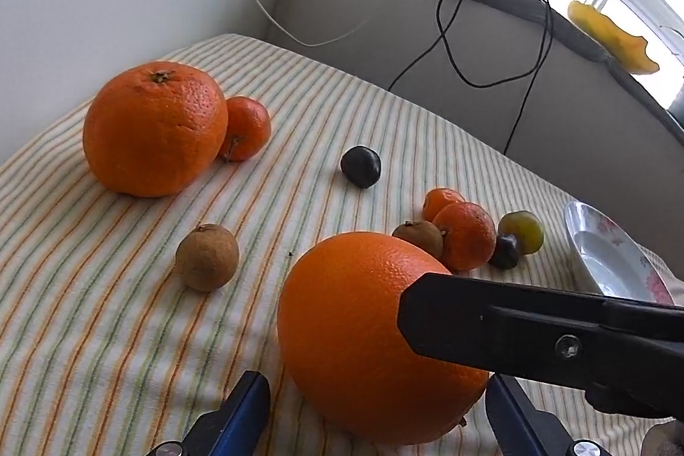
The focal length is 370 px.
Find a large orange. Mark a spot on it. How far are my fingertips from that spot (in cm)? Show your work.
Where the fingertips would meet: pixel (376, 375), depth ≈ 13.1 cm
Large orange: pixel (360, 335), depth ≈ 9.5 cm
Ahead = object depth − fingertip depth = 9.5 − 13.1 = -3.6 cm
Right of the fingertips ≈ -0.4 cm
Down from the fingertips ≈ -2.0 cm
Total distance = √(ahead² + right² + down²) = √((-3.6)² + (-0.4)² + (-2.0)²) = 4.1 cm
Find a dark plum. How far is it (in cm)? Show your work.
Position in the image: (360, 166)
Edges: (347, 151), (377, 181)
Size in the image = √((377 − 347)² + (181 − 151)²) = 42 px
Real size ≈ 2.6 cm
Distance = focal length × real size ÷ size in the image = 370 × 2.6 ÷ 42 = 22.9 cm
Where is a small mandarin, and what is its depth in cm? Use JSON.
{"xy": [247, 128], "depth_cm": 18.1}
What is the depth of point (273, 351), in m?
0.133
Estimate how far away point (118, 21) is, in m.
0.162
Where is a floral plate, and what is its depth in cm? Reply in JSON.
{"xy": [597, 252], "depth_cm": 31.1}
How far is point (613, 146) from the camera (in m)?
0.519
